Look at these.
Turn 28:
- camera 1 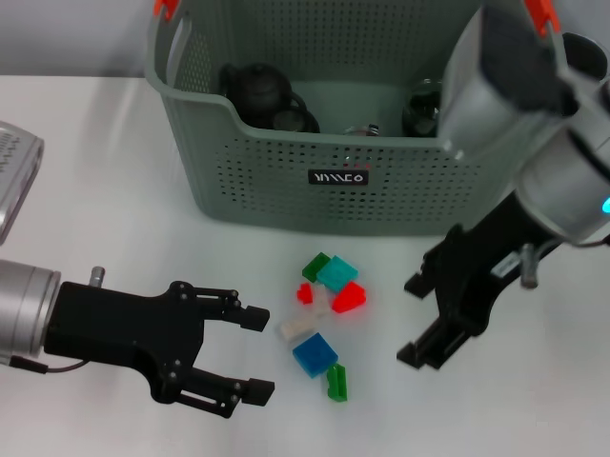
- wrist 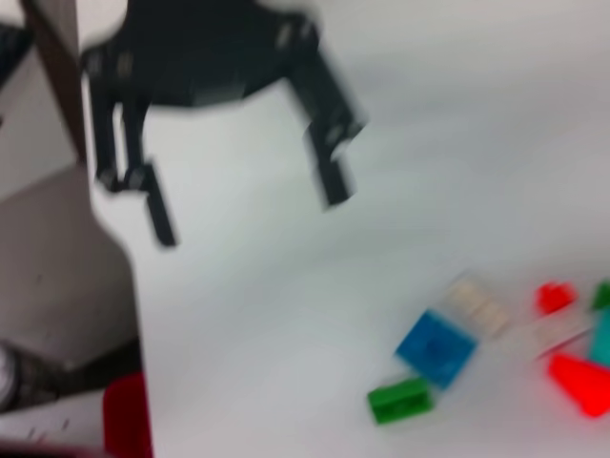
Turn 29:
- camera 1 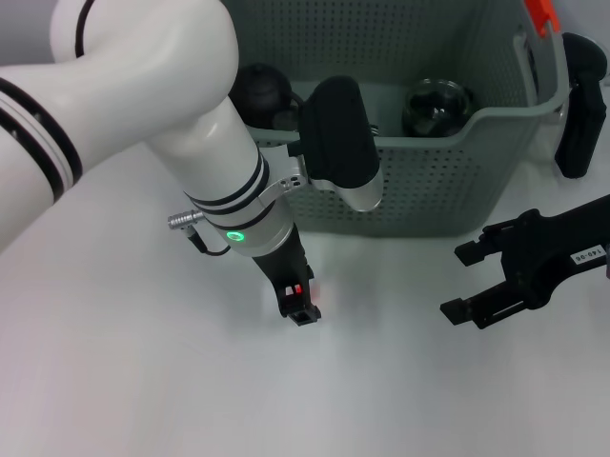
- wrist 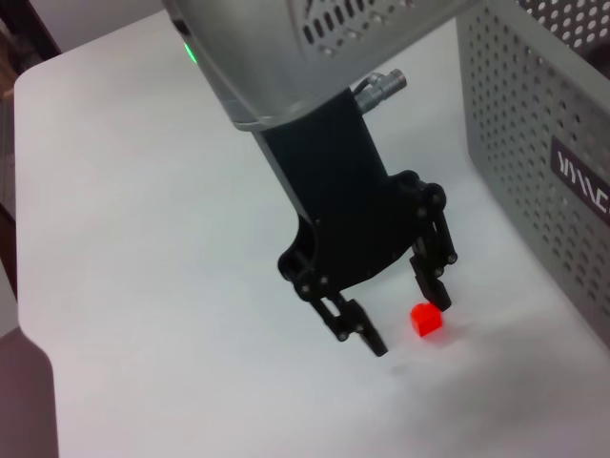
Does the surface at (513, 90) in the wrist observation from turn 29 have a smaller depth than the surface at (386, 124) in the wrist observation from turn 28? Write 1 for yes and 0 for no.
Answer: 1
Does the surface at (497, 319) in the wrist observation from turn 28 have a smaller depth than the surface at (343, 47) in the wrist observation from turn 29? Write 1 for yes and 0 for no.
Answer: 0
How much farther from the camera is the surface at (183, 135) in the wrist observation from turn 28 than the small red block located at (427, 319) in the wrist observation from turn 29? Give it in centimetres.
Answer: 8.7 centimetres
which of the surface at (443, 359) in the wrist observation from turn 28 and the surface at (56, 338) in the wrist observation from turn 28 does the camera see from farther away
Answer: The surface at (56, 338) in the wrist observation from turn 28
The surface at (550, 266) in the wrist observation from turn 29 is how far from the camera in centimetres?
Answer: 33.5 centimetres
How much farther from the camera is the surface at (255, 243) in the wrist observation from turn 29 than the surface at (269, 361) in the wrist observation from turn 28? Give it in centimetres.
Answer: 9.2 centimetres
